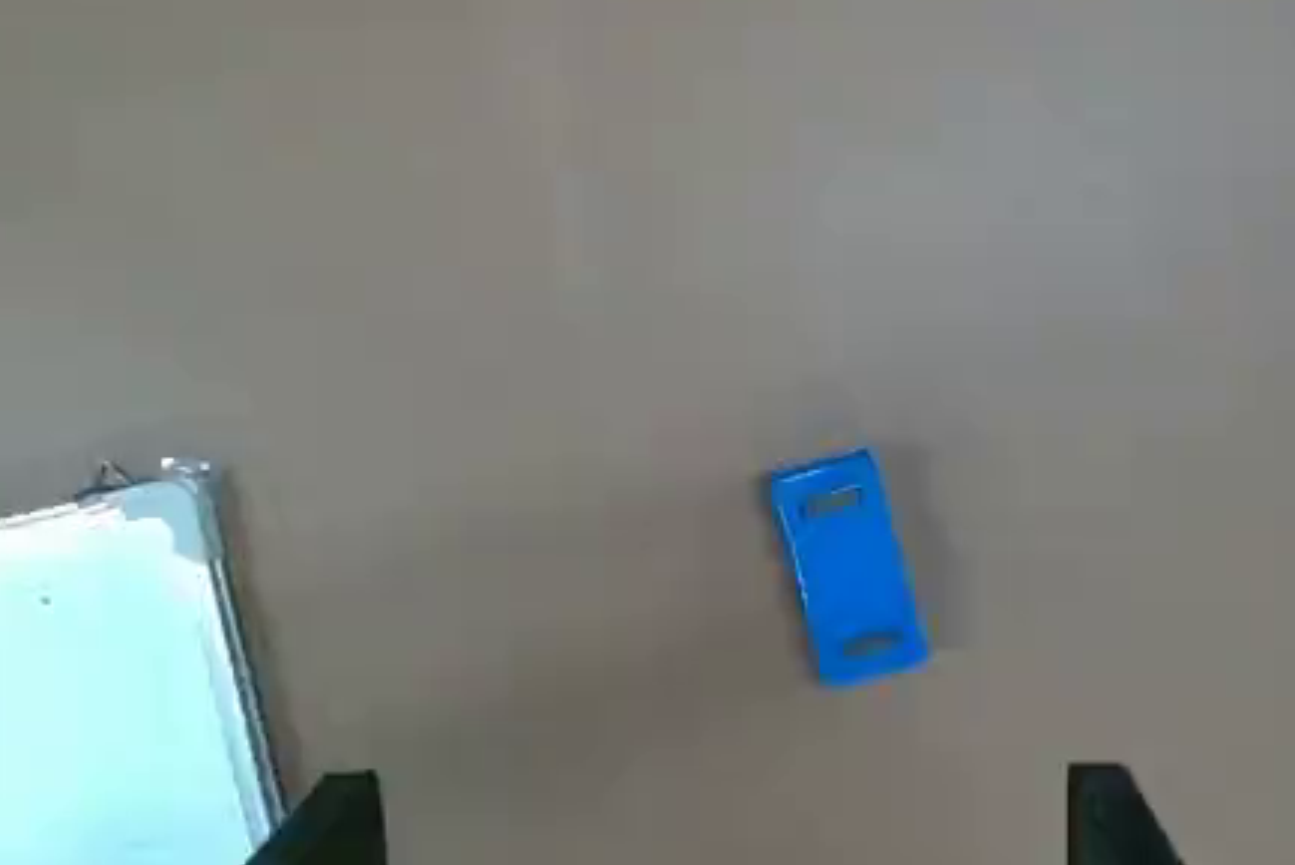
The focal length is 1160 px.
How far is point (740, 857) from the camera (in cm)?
60.0
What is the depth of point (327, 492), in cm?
60.1
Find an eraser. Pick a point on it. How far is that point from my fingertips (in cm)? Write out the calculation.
Where the fingertips would meet: pixel (736, 773), depth ≈ 15.6 cm
Eraser: pixel (847, 570), depth ≈ 55.7 cm
Ahead = object depth − fingertip depth = 55.7 − 15.6 = 40.1 cm
Right of the fingertips ≈ 3.2 cm
Down from the fingertips ≈ 4.3 cm
Total distance = √(ahead² + right² + down²) = √(40.1² + 3.2² + 4.3²) = 40.5 cm
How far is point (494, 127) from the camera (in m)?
0.590
